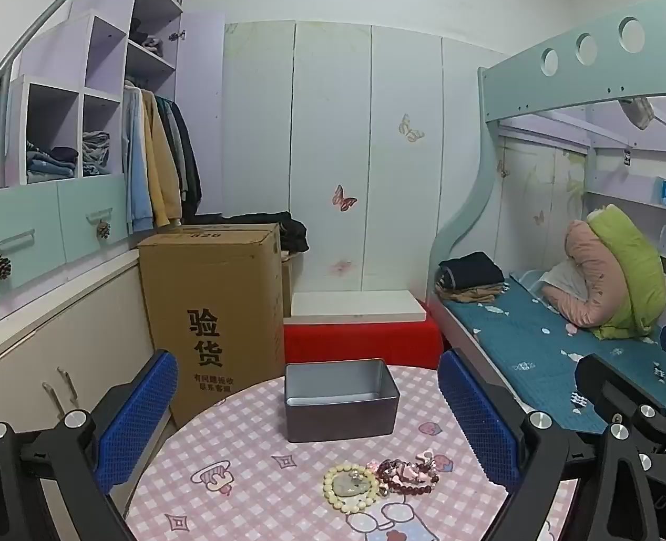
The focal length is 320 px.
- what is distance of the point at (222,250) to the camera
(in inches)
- 37.0 inches
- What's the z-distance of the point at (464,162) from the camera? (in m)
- 1.629 metres
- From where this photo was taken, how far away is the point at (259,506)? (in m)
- 0.283 metres
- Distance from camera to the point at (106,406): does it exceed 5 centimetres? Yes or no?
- Yes
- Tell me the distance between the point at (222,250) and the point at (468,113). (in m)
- 1.490 metres
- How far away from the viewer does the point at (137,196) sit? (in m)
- 1.005 metres
